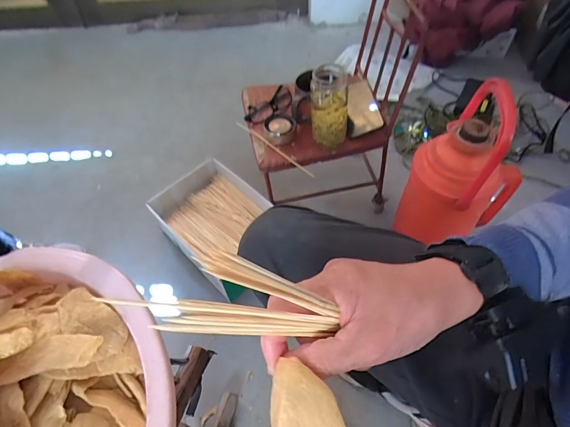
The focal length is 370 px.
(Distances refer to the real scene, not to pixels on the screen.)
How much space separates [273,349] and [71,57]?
1477 millimetres

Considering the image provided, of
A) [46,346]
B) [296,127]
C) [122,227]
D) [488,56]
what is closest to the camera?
[46,346]

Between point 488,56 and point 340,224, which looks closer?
point 340,224

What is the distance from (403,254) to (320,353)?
22.6 cm

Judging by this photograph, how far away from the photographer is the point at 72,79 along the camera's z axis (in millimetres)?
1319

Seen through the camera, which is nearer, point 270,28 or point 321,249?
point 321,249

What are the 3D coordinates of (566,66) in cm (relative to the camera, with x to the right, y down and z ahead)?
(63.5, -33.2, 83.6)

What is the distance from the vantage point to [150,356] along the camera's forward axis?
319 mm

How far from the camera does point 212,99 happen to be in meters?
1.159

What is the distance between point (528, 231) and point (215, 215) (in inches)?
26.77

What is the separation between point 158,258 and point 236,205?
0.734ft

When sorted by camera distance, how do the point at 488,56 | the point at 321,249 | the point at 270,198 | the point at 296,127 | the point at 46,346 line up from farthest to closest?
the point at 488,56 > the point at 270,198 > the point at 296,127 > the point at 321,249 > the point at 46,346

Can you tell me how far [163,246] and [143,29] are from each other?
884mm

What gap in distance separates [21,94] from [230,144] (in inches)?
32.59

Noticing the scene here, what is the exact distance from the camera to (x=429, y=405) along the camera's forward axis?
36.2 centimetres

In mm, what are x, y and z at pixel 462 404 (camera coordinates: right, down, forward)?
(169, 182, 353)

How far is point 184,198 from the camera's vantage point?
2.909 feet

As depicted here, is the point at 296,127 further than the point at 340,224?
Yes

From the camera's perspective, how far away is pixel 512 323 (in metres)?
0.237

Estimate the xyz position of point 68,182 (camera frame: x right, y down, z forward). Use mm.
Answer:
(-595, -86, 1016)

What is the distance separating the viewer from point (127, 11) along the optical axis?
1308 mm

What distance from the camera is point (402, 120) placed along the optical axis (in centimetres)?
115.0

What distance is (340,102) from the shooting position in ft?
2.217
